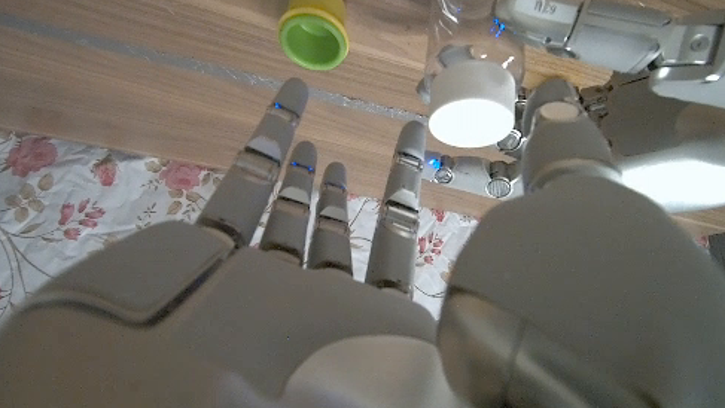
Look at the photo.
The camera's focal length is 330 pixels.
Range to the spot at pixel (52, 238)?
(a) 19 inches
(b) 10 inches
a
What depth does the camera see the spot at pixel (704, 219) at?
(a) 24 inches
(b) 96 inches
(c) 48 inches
a
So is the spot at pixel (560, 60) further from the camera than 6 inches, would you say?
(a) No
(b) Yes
b
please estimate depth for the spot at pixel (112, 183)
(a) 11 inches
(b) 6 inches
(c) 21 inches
c
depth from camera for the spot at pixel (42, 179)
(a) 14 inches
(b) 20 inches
b
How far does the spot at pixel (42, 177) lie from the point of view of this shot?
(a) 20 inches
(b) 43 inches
a
